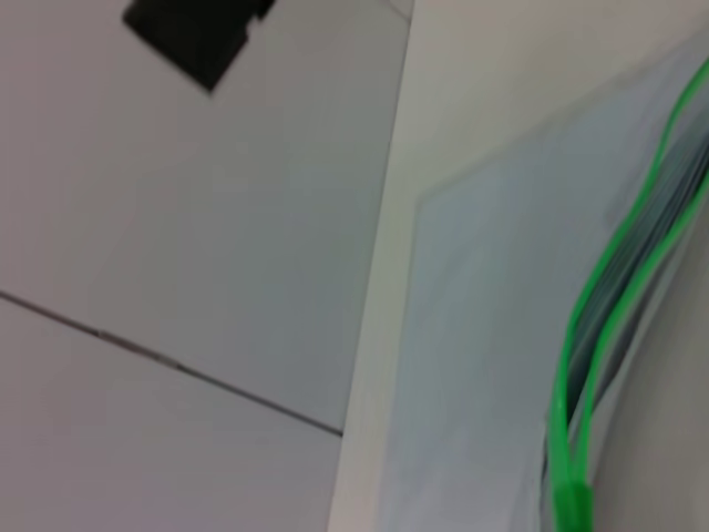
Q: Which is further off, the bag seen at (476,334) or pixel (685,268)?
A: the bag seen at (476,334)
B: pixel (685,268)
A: A
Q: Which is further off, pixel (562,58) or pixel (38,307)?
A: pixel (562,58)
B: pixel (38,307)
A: A
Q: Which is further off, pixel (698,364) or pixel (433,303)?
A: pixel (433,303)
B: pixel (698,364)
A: A
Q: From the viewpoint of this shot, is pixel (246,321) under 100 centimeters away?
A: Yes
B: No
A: A
